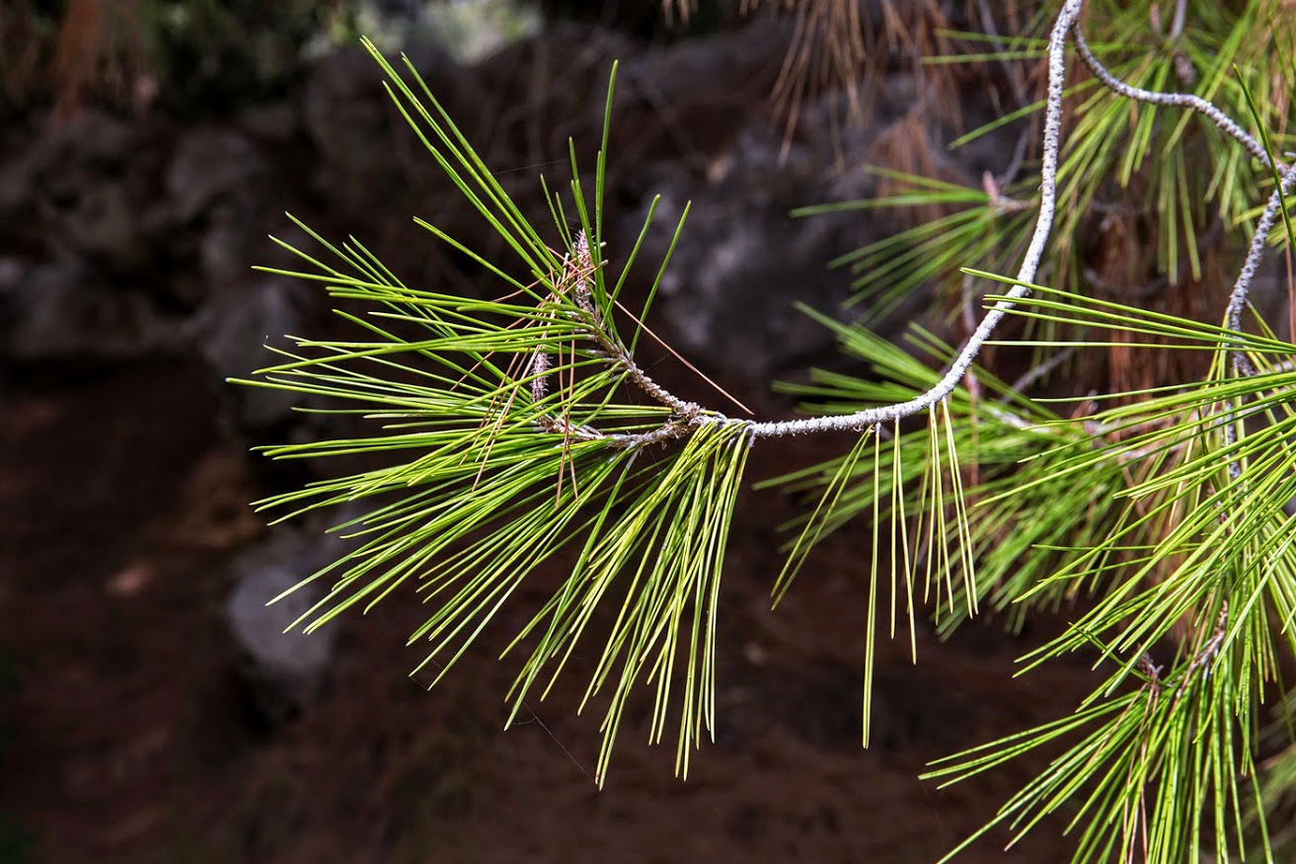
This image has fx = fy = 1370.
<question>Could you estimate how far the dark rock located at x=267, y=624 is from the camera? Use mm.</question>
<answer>~2372 millimetres</answer>
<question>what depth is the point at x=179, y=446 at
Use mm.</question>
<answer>~3046 millimetres</answer>
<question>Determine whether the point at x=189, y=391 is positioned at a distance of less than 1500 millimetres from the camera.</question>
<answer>Nope</answer>
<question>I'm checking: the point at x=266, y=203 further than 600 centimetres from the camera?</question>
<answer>Nope</answer>
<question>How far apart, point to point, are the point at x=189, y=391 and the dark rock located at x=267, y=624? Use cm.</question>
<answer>~103.5 centimetres</answer>
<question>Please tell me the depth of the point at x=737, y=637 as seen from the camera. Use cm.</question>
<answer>~215.7 centimetres</answer>
